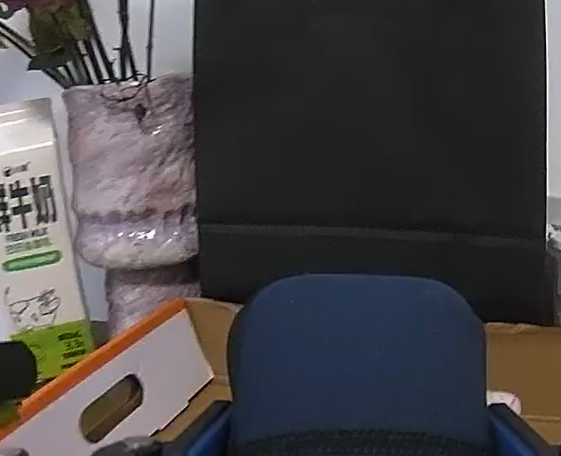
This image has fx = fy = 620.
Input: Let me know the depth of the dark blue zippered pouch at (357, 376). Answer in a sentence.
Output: The estimated depth of the dark blue zippered pouch at (357, 376) from the camera is 12.9 centimetres.
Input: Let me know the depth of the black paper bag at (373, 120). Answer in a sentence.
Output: The estimated depth of the black paper bag at (373, 120) from the camera is 40.2 centimetres.
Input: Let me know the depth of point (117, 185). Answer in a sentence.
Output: The estimated depth of point (117, 185) from the camera is 46.4 centimetres.
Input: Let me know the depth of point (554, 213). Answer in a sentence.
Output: The estimated depth of point (554, 213) from the camera is 39.4 centimetres.
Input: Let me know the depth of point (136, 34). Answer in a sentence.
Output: The estimated depth of point (136, 34) from the camera is 57.7 centimetres.
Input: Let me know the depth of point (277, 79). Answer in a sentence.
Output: The estimated depth of point (277, 79) from the camera is 42.4 centimetres.
